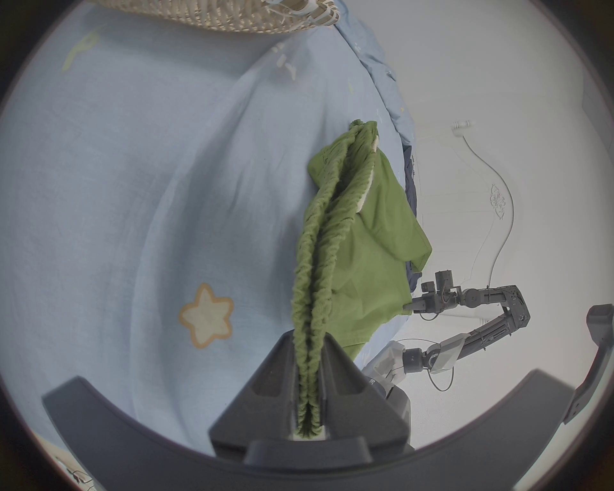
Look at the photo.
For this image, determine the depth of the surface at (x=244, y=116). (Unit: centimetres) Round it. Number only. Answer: 10
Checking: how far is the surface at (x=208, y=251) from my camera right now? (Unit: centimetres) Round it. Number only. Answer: 9
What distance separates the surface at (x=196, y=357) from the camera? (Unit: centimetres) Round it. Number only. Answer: 8
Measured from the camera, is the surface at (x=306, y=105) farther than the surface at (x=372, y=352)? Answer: no
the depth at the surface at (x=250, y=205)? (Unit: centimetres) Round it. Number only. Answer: 11
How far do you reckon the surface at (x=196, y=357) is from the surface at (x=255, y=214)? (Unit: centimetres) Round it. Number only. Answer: 10
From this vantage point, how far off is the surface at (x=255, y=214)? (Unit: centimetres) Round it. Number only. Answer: 11
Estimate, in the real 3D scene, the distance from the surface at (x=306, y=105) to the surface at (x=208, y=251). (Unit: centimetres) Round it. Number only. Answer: 18
